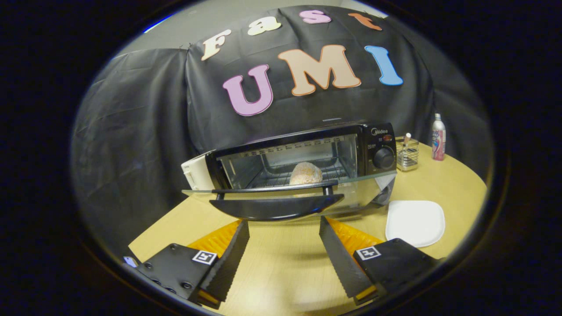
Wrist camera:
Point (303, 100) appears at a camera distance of 0.62 m.
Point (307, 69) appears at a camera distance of 0.54 m.
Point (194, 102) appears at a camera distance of 0.73 m.
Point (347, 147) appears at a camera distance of 0.27 m.
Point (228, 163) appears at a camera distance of 0.28 m.
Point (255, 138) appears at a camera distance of 0.77 m.
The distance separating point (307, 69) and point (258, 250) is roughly 0.80 m.
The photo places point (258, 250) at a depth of 0.22 m.
